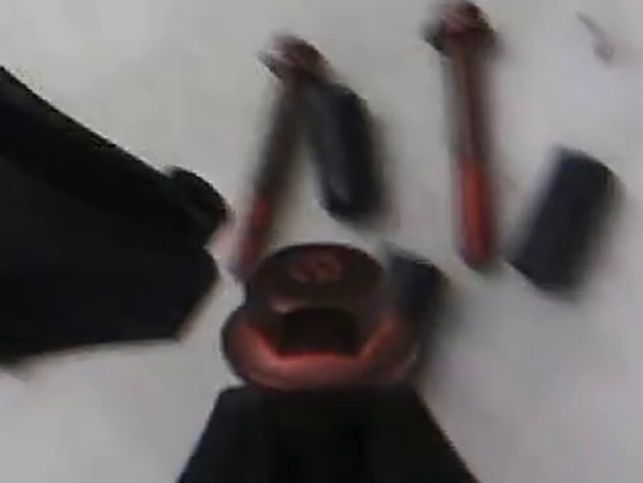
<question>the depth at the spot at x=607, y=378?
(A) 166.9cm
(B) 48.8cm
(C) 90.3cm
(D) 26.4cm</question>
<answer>(D) 26.4cm</answer>
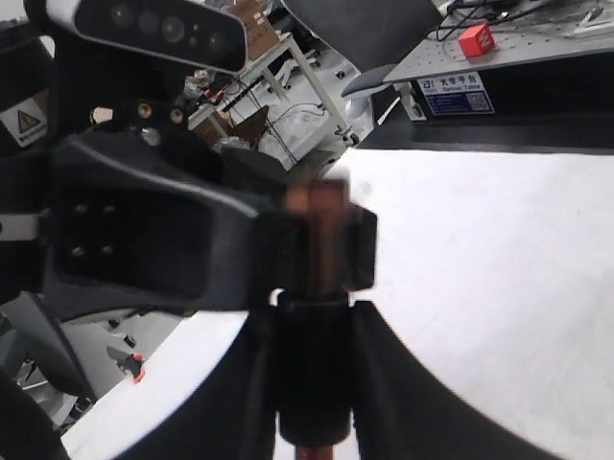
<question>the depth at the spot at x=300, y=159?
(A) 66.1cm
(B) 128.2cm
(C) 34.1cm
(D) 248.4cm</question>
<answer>(D) 248.4cm</answer>
